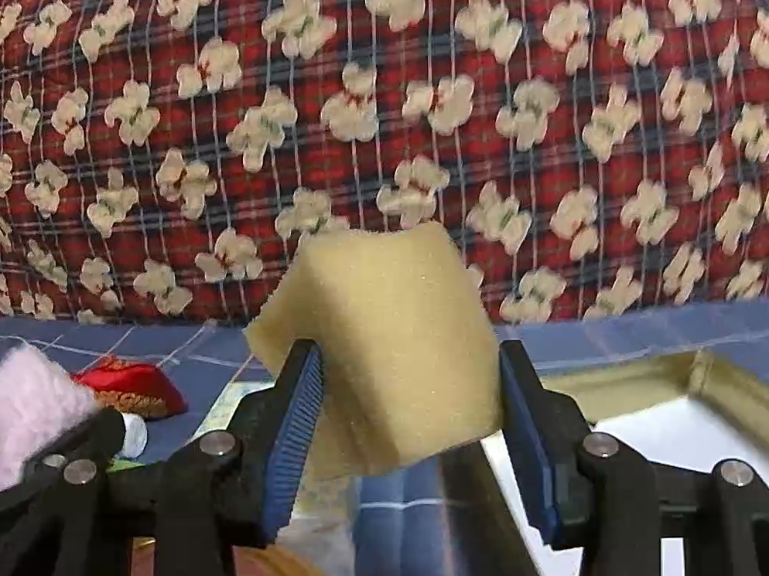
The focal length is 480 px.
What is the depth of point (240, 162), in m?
0.470
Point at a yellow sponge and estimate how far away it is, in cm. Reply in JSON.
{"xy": [392, 309], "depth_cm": 10.4}
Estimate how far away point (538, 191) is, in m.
0.507
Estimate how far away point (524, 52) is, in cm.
46.8
